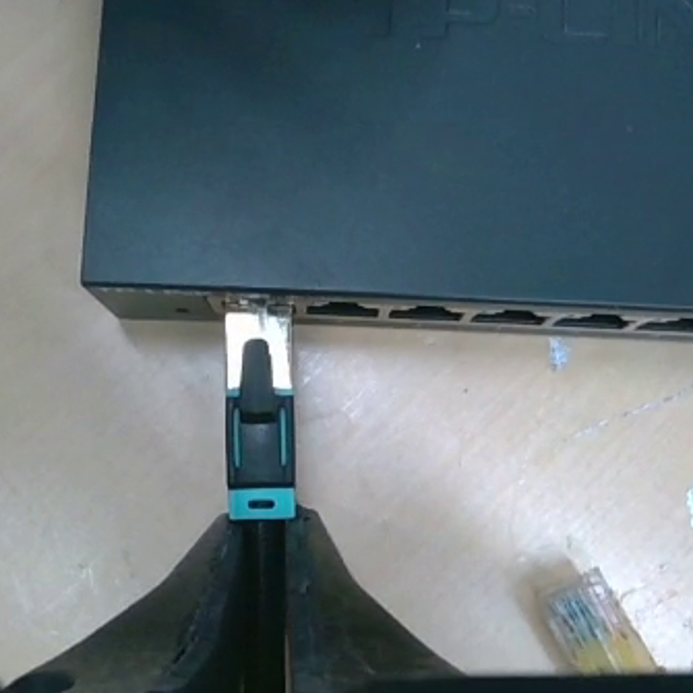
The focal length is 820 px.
When listing objects in order starting from the image's left edge, does the yellow plug come before or after the gripper? after
For the quickest grab of the yellow plug, should the gripper parked at the left or right edge of the picture be used? right
